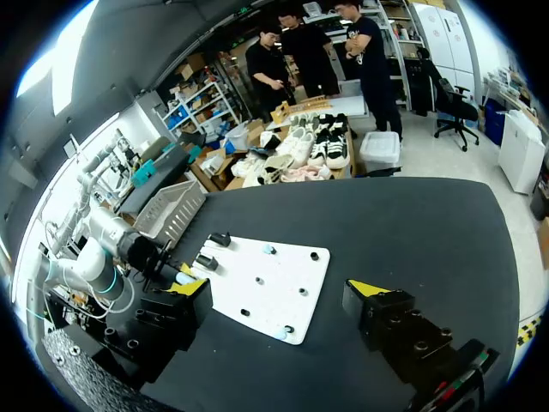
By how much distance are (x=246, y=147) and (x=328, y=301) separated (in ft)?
6.540

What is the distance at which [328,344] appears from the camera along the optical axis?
0.191 metres

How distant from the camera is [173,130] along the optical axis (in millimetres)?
3922

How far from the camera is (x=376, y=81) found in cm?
106.8

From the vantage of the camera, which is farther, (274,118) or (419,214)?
(274,118)

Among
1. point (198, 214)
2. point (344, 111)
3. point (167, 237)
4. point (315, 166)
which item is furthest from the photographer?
point (344, 111)

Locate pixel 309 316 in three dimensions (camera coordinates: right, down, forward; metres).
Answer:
(0.043, 0.141, 0.223)

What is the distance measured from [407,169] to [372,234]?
4.825ft

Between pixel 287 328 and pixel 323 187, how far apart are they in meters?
0.299

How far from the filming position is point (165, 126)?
12.796ft

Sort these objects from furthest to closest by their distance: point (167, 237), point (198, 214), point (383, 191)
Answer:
point (198, 214), point (167, 237), point (383, 191)

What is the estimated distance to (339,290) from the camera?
9.37 inches

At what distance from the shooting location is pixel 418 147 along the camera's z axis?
4.535ft

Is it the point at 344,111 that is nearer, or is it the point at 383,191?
the point at 383,191

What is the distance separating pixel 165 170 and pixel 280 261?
1568 millimetres

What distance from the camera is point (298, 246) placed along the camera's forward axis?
310 mm

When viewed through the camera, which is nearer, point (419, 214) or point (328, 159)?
point (419, 214)

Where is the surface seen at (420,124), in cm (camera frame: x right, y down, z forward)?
(185.9, -118.4, 159.2)

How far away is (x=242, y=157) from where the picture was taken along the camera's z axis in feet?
6.693

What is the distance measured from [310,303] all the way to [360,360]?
114 mm

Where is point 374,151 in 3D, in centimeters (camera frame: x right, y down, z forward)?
(73.1, -48.7, 117.8)

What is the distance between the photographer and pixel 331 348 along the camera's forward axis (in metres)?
0.185

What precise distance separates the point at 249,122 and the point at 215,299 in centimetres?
219.6
